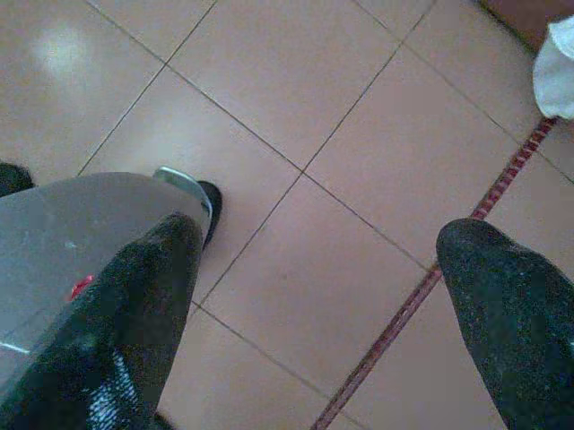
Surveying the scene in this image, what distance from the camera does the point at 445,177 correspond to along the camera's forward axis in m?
0.67

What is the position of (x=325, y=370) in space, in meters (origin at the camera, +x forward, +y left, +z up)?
(0.668, -0.071, -0.296)

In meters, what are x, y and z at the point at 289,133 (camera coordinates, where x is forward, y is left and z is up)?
(0.640, -0.005, 0.134)

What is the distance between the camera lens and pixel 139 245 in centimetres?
7.5

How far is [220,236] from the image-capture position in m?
0.64

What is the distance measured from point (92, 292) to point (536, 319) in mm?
76

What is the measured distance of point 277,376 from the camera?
2.182 feet

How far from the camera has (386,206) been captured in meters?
0.66

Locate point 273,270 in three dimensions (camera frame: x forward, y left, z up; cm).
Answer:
(65.7, 2.2, -10.9)

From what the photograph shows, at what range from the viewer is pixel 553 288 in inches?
2.45

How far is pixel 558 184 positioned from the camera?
0.68 meters

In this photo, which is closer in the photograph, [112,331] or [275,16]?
[112,331]

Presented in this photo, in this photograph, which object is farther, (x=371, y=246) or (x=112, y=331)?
(x=371, y=246)

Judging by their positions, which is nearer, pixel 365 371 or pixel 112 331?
pixel 112 331

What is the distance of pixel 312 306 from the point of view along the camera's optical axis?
2.171ft

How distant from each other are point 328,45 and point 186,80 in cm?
25.3

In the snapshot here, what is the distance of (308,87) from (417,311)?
1.487ft

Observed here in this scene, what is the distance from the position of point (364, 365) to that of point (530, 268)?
2.223ft

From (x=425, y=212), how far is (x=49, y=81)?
684 mm

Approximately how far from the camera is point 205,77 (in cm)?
62.0

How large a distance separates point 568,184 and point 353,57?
0.47 meters
